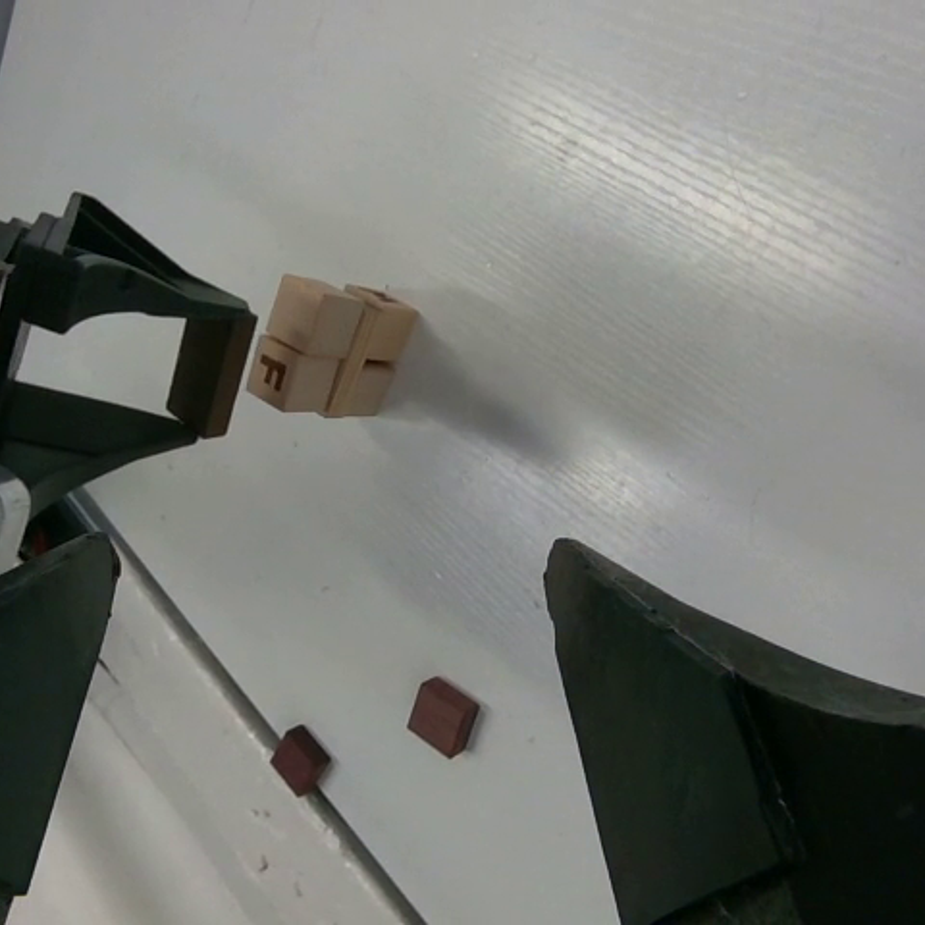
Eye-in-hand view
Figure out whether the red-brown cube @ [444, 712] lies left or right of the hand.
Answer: right
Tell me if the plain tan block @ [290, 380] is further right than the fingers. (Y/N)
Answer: N
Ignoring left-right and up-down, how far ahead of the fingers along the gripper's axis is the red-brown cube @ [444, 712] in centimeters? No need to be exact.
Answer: roughly 7 cm
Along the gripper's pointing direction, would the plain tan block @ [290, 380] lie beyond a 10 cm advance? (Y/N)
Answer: Y
